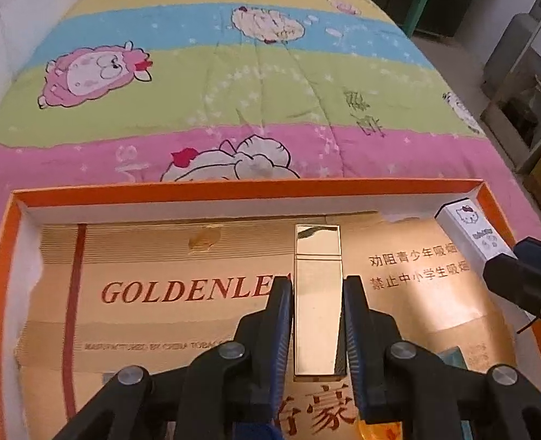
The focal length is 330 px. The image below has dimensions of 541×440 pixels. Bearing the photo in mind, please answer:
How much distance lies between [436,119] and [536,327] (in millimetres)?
217

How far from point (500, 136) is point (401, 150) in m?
1.287

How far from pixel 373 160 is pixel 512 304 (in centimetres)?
14.8

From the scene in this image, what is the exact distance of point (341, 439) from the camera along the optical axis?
0.130 meters

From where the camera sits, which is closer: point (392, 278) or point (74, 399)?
point (74, 399)

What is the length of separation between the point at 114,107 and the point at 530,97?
1492mm

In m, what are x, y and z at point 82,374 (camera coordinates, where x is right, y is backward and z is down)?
(-0.092, -0.129, 0.074)

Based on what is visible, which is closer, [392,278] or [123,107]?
[392,278]

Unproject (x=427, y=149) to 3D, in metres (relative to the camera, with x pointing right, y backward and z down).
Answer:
(0.133, -0.256, -0.060)

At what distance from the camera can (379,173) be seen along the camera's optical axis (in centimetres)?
23.1

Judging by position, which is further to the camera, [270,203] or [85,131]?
[85,131]

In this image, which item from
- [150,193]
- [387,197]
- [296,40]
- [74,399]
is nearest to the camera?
[74,399]

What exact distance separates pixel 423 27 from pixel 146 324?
215.2 centimetres

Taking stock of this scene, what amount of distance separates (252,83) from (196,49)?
8.3cm

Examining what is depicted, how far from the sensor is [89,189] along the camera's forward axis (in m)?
0.154

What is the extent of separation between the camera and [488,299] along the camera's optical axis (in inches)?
6.99

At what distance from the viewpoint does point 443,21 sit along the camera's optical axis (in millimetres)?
1590

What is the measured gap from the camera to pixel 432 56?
1.532 m

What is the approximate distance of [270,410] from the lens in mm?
69

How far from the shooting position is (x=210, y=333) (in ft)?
0.504

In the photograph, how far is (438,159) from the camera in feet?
0.826

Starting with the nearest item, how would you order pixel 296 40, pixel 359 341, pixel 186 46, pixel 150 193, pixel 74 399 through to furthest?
pixel 359 341
pixel 74 399
pixel 150 193
pixel 186 46
pixel 296 40

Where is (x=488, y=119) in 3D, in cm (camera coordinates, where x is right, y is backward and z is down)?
(95.4, -119.4, -44.0)
